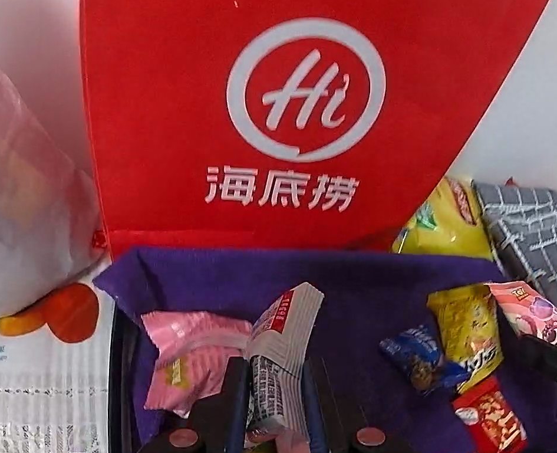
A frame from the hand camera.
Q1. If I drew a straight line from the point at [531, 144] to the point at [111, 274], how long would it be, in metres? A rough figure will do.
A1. Roughly 0.51 metres

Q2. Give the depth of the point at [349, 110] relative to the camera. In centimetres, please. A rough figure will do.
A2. Roughly 19 centimetres

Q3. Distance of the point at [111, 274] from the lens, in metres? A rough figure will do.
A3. Roughly 0.21 metres

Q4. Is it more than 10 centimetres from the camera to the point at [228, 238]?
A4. Yes

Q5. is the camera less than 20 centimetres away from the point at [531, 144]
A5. No

